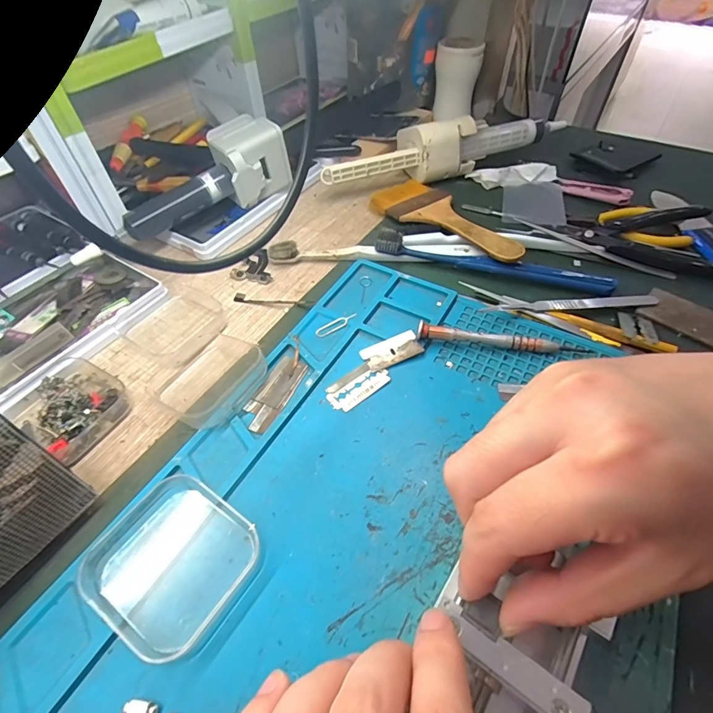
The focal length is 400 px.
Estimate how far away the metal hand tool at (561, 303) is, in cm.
29.1
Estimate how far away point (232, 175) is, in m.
0.321
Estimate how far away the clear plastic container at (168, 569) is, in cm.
18.6
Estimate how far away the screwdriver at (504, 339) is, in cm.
26.9
